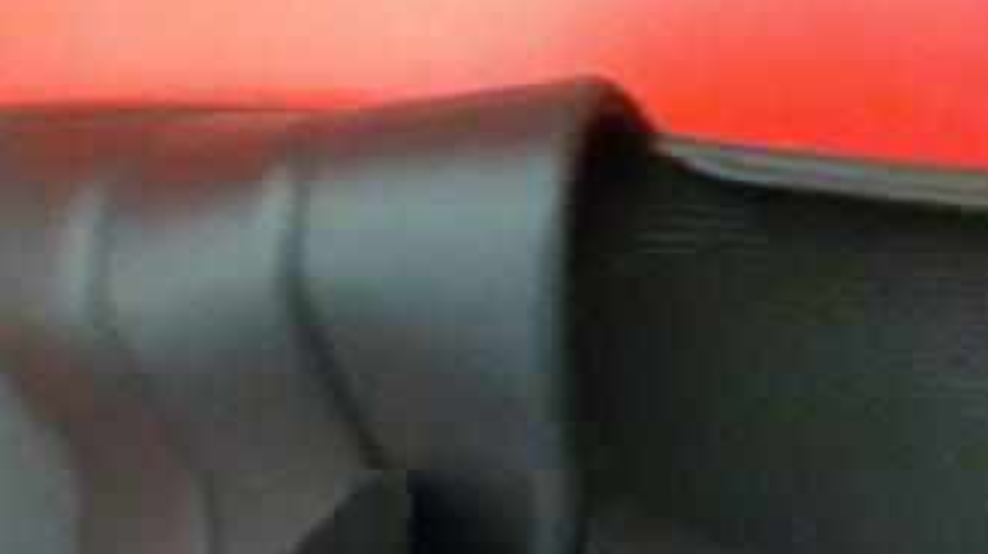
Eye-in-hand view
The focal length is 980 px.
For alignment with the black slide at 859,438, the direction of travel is right.
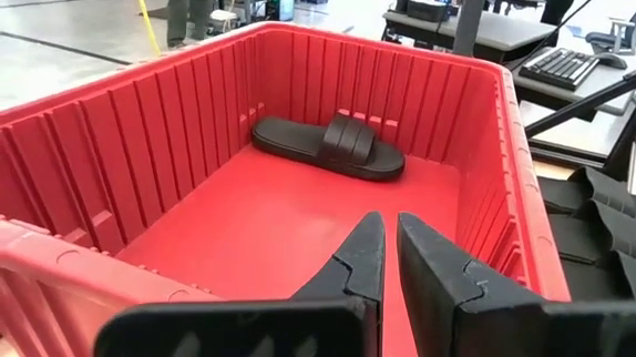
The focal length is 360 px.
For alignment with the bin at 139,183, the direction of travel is left.
